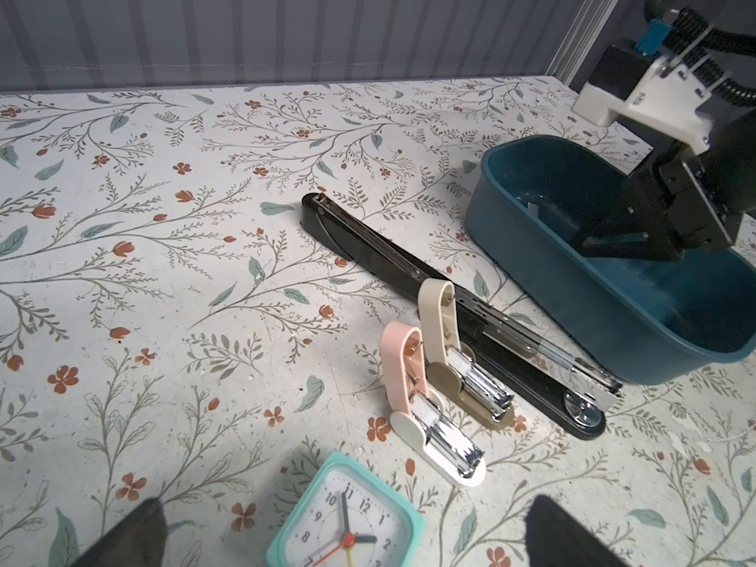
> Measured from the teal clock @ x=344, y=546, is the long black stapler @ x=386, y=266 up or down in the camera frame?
up
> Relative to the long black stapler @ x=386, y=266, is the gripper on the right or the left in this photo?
left
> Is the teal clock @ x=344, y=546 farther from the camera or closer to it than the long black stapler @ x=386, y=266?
closer
